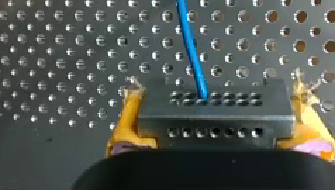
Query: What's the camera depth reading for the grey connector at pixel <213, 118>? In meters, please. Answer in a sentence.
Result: That's 0.116m.
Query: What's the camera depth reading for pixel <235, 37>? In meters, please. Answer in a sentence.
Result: That's 0.297m.
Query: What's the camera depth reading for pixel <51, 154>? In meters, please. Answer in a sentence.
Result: That's 0.388m.
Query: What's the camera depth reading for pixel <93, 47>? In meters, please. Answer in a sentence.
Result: That's 0.352m.
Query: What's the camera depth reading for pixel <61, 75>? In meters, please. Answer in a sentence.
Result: That's 0.371m.
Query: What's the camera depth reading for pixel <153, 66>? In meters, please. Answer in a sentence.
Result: That's 0.330m.
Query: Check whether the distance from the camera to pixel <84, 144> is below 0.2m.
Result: no
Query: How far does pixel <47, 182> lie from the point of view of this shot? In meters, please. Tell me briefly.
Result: Looks like 0.395m.
